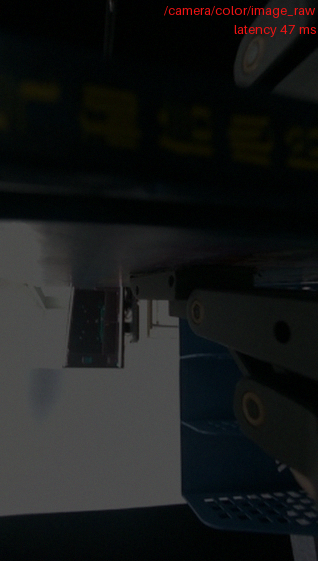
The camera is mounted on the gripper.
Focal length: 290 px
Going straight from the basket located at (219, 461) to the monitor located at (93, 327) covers 155.0cm.
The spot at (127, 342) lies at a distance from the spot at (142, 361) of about 15.3cm.
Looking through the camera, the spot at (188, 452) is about 37.1cm away.
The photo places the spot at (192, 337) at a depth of 41.5cm.
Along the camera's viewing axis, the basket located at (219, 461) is 37.5cm out.
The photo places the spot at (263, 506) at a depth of 32.4cm.
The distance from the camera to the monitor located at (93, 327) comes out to 184.0cm.
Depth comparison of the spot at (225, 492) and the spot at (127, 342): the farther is the spot at (127, 342).
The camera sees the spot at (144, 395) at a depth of 160.3cm.
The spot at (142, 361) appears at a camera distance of 171.8cm.
